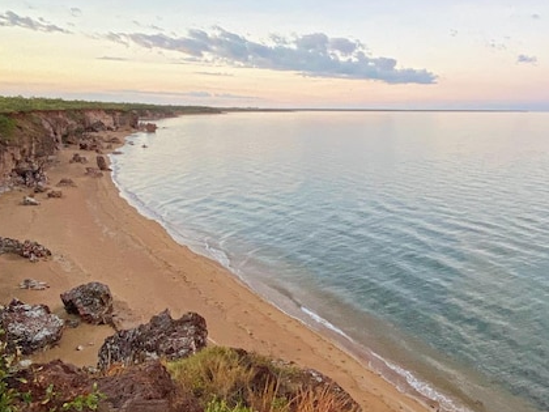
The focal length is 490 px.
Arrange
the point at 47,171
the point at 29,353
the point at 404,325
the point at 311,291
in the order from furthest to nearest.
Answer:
1. the point at 47,171
2. the point at 311,291
3. the point at 404,325
4. the point at 29,353

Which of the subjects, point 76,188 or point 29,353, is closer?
point 29,353

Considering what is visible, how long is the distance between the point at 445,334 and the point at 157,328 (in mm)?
8692

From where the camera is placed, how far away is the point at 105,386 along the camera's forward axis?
4.91 m

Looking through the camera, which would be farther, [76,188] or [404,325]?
[76,188]

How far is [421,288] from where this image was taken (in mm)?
17852

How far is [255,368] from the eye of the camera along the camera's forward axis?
8.24 meters

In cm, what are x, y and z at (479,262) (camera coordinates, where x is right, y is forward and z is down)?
(874, 2013, 237)

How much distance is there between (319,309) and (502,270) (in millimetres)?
7851

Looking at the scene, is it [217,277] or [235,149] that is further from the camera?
[235,149]

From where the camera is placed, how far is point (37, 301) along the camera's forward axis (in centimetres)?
1515

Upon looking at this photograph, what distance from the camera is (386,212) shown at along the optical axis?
2964cm

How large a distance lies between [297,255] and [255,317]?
7036 mm

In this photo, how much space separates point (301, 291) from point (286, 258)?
3837 millimetres

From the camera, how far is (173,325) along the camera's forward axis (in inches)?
429

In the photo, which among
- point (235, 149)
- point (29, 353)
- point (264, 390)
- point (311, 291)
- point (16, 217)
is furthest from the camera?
point (235, 149)

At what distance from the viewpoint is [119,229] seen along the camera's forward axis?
25.8 metres

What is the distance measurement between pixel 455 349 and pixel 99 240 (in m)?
16.4

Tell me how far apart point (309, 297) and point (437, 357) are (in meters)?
5.77

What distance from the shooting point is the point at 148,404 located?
15.3 ft

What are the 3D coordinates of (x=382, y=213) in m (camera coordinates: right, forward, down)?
(6.70, 29.36, 0.45)

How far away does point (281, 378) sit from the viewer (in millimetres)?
8582

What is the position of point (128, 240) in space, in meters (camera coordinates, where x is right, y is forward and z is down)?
(-6.75, 24.04, 1.54)
